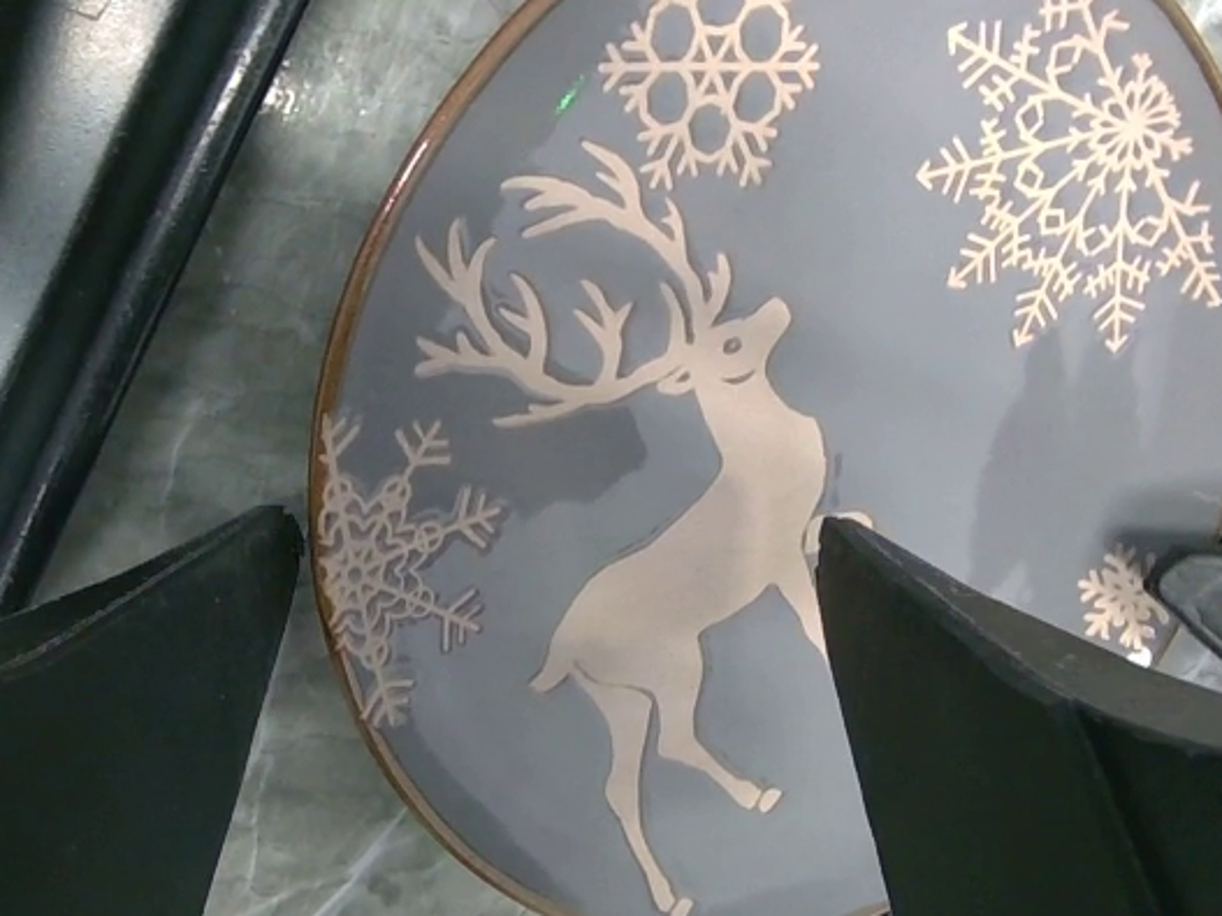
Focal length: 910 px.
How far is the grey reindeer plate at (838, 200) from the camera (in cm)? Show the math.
Actual size ≈ 20.7 cm
Edge pixels: (375, 753), (1184, 19)
Apparent size = sqrt((1184 - 375)^2 + (753 - 19)^2) = 1092 px
Depth = focal length * actual size / apparent size = 910 * 20.7 / 1092 = 17.2 cm
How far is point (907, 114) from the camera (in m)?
0.172
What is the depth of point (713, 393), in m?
0.174
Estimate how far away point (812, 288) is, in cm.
17.7
